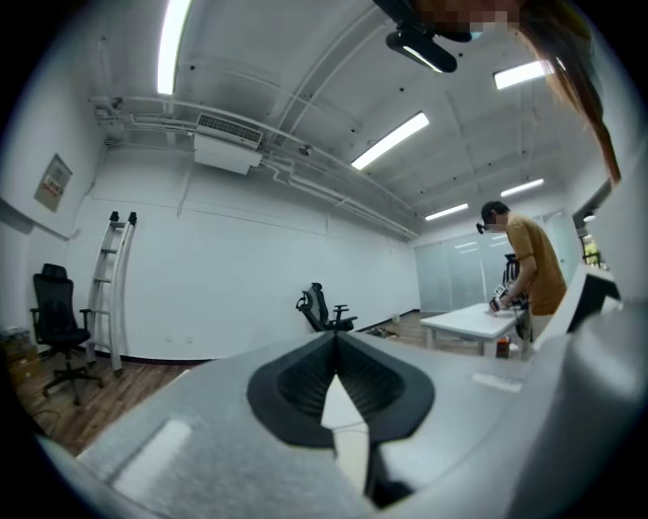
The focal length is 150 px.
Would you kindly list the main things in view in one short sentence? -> I can see a ladder, two black office chairs, a white table, a person in a tan shirt, ceiling lights, a framed picture and a black gripper.
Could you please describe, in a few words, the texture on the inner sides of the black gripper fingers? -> Fine ridged lines
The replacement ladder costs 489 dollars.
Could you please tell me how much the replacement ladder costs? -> 489 dollars
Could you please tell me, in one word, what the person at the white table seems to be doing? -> Working
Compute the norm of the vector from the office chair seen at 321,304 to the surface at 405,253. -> 3.30 m
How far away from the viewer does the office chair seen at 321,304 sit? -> 2.08 m
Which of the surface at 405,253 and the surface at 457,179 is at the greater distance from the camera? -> the surface at 405,253
